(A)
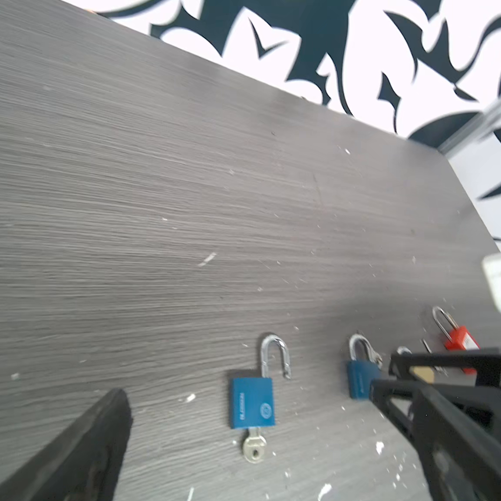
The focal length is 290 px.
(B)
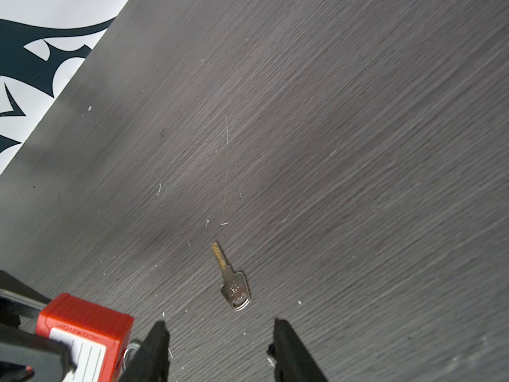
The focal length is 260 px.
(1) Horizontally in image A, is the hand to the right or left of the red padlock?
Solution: left
